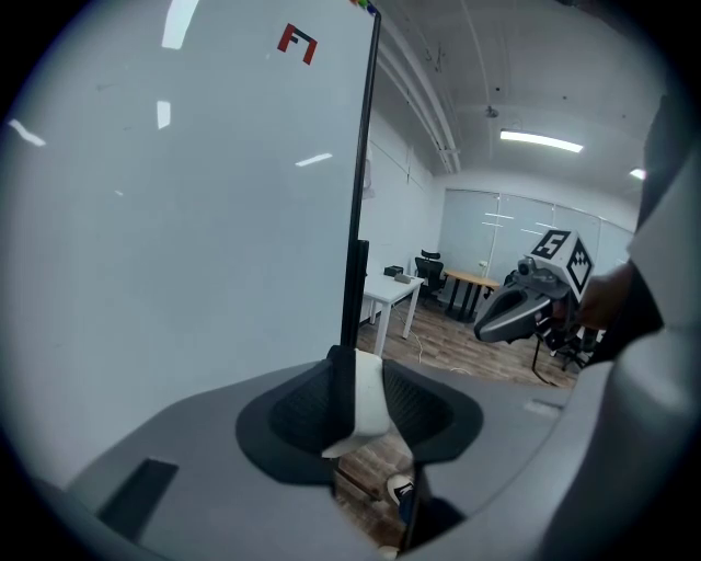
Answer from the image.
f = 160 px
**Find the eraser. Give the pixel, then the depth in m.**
(368, 399), 0.1 meters

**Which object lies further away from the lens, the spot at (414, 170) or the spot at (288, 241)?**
The spot at (414, 170).

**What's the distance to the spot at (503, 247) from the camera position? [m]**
2.5 meters.

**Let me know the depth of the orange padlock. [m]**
No orange padlock visible.

